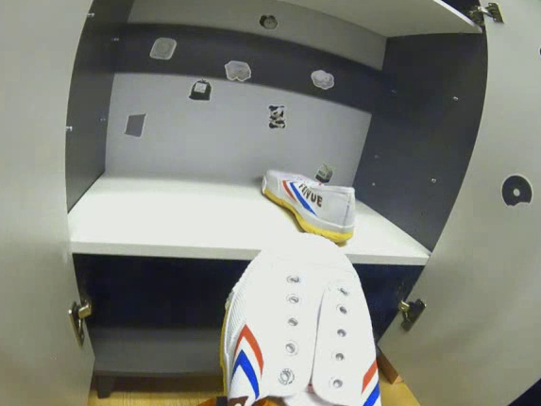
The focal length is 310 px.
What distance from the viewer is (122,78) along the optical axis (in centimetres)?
42.3

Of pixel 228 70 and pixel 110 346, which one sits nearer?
pixel 110 346

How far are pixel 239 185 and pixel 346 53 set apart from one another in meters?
0.37

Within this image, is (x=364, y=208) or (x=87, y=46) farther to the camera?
(x=364, y=208)

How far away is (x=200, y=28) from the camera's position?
425mm

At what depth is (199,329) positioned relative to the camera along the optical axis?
0.41 m

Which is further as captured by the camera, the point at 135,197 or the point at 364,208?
the point at 364,208

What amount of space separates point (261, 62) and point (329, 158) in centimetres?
24.9

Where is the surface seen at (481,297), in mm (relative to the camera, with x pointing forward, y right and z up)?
(315, 292, -124)

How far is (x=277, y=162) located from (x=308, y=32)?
30.1cm

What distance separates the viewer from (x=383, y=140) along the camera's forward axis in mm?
553

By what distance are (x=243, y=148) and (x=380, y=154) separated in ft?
0.86

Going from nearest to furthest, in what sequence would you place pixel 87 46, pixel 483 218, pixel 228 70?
pixel 87 46, pixel 483 218, pixel 228 70

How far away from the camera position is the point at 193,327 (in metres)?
0.41

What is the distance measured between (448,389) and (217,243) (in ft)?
1.36

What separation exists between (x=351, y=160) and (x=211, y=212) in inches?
14.26

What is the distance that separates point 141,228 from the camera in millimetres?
297

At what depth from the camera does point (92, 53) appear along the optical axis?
0.27 metres

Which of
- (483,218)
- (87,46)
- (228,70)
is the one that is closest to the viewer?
(87,46)

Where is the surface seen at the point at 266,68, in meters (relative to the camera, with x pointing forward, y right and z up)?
(0.490, 0.002, 0.273)

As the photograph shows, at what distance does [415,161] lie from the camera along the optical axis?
0.47 metres

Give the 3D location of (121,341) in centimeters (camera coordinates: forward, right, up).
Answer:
(34.8, -21.1, -21.9)

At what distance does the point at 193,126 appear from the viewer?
0.50 m
